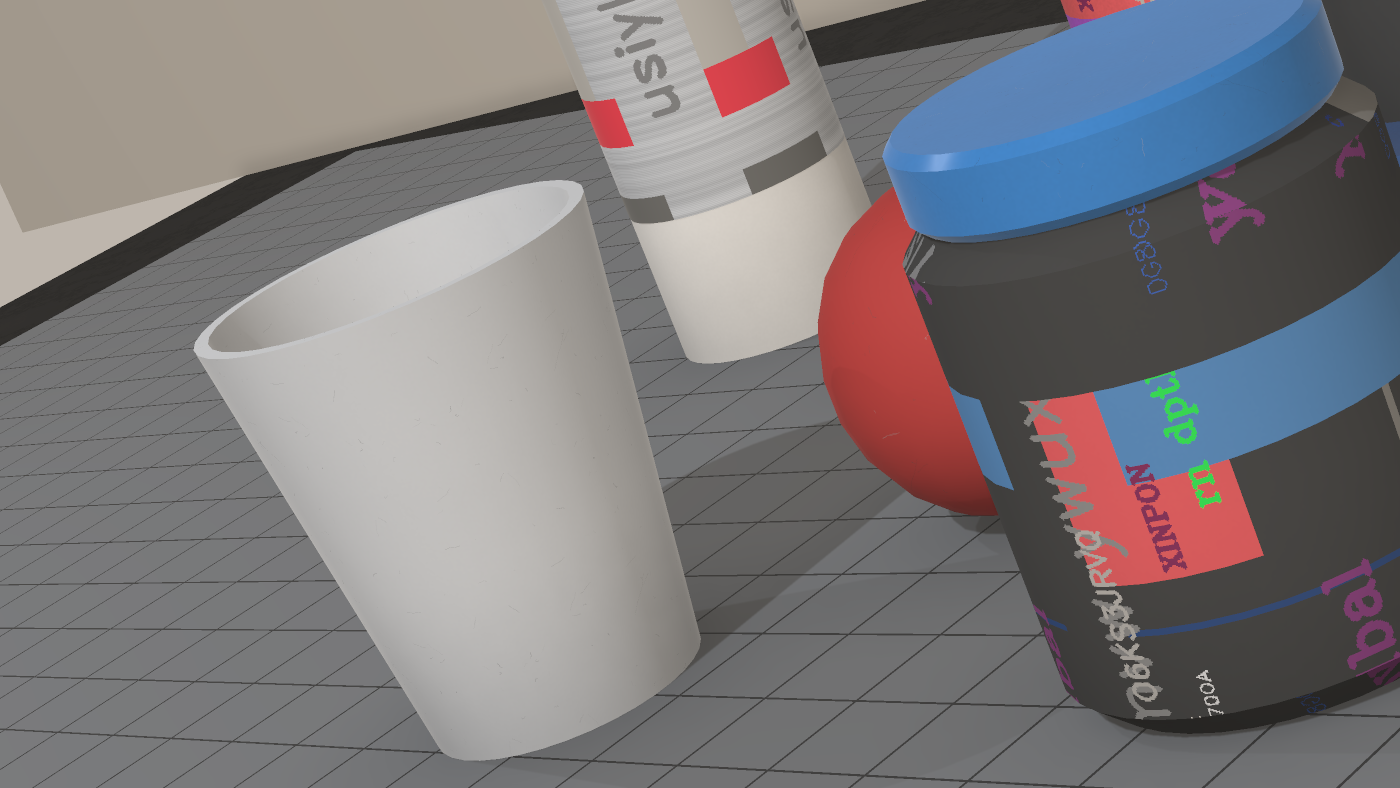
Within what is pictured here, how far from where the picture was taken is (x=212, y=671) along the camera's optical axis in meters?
0.766

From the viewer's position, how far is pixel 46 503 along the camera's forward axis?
995 mm

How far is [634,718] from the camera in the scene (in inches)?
24.88

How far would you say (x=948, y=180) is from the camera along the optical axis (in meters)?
0.506

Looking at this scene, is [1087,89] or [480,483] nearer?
[1087,89]

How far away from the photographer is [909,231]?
627 millimetres

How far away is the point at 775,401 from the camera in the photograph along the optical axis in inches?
31.46

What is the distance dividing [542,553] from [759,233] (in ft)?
0.752

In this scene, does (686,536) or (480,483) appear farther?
(686,536)

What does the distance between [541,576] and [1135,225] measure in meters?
0.170

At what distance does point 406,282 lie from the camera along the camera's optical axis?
2.217ft

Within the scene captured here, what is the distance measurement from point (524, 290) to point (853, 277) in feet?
0.219

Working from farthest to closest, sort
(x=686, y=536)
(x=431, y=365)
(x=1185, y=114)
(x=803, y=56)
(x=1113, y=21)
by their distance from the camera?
(x=803, y=56) > (x=686, y=536) > (x=431, y=365) > (x=1113, y=21) > (x=1185, y=114)

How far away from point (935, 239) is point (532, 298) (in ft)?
0.369

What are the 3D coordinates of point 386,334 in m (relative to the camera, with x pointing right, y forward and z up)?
(-0.057, 0.600, 0.011)

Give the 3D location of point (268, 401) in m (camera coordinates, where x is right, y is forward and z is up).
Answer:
(-0.080, 0.614, -0.001)

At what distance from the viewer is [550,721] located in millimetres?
633
